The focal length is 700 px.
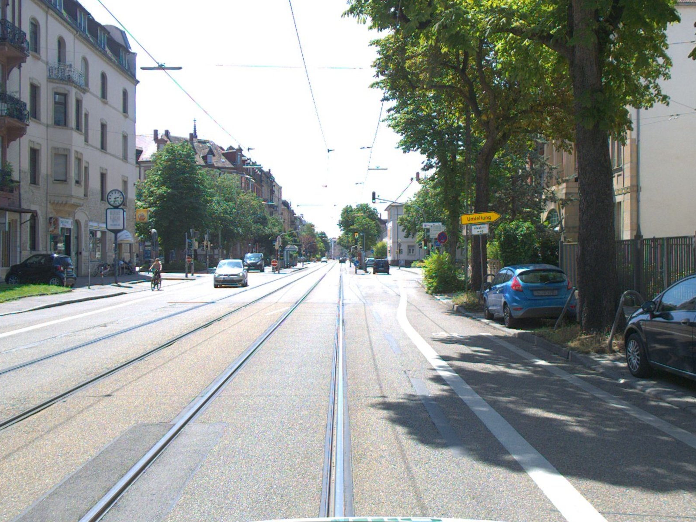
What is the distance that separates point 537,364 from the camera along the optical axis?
1082cm

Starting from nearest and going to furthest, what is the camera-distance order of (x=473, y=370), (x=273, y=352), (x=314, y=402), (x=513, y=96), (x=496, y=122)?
(x=314, y=402) < (x=473, y=370) < (x=273, y=352) < (x=513, y=96) < (x=496, y=122)

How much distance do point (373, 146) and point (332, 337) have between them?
48.4 ft

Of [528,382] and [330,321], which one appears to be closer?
[528,382]

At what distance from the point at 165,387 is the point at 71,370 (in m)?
2.01

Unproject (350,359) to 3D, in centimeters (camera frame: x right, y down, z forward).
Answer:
(4, 141, 1055)

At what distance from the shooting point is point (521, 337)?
14.9 metres

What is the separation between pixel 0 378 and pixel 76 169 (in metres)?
36.5

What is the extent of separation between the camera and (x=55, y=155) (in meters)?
41.2

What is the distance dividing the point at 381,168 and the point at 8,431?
175 feet

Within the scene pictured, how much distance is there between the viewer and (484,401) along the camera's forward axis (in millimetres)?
7562

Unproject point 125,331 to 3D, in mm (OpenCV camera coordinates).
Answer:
(-4601, 1385, 14552)

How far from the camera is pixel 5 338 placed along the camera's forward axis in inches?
526

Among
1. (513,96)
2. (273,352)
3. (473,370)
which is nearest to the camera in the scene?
(473,370)

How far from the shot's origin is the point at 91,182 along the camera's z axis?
48263 mm

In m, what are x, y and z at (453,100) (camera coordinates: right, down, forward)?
(3.72, -5.42, 24.80)

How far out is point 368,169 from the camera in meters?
58.4

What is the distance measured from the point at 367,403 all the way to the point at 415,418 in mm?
822

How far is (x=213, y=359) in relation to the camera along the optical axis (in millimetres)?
10442

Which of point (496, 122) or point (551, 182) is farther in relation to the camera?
point (551, 182)

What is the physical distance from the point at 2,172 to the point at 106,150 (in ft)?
59.5

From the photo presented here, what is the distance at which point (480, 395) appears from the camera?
26.4 ft
